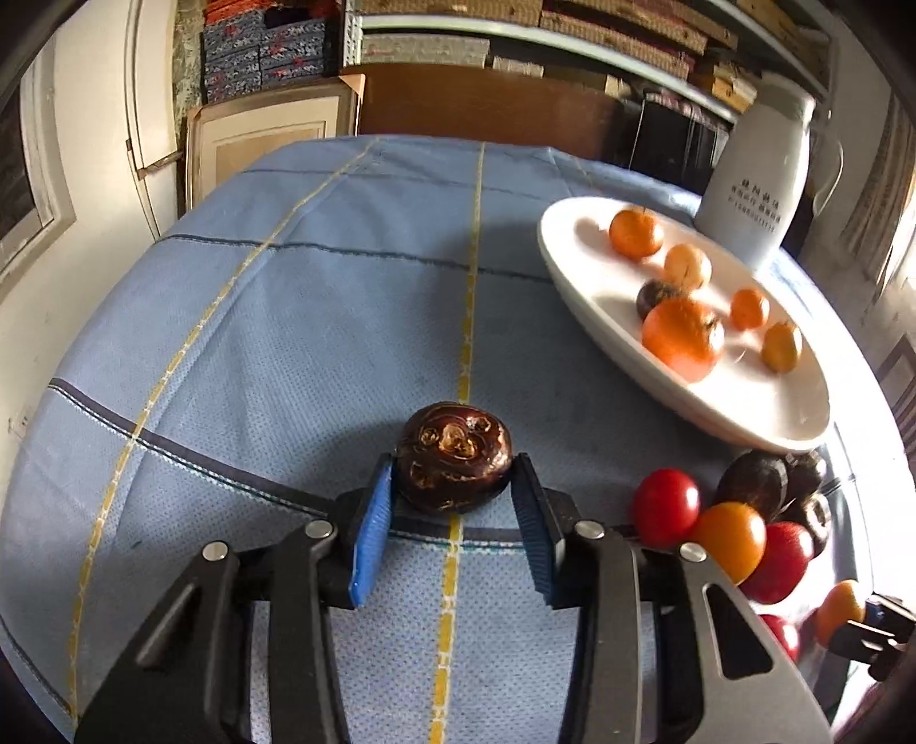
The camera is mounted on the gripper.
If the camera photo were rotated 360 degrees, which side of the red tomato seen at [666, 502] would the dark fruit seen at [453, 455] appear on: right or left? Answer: left
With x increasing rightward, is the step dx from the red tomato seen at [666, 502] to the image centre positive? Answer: no
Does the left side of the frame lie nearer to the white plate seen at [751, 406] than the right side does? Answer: no
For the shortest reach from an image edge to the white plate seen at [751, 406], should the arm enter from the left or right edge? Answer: right
